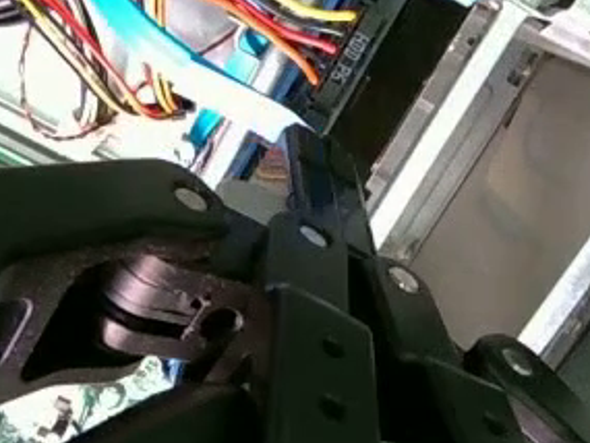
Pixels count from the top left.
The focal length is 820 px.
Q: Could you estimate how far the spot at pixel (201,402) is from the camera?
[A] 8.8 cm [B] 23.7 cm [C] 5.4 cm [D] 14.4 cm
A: [A] 8.8 cm
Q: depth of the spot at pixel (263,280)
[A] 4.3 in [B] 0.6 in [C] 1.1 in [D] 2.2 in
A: [A] 4.3 in
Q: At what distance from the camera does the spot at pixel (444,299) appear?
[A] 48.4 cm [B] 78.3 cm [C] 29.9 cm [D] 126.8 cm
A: [C] 29.9 cm
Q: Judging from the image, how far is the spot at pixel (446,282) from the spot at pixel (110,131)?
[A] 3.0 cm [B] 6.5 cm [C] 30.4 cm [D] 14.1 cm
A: [D] 14.1 cm
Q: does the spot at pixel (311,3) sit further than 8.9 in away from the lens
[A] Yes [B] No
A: [B] No
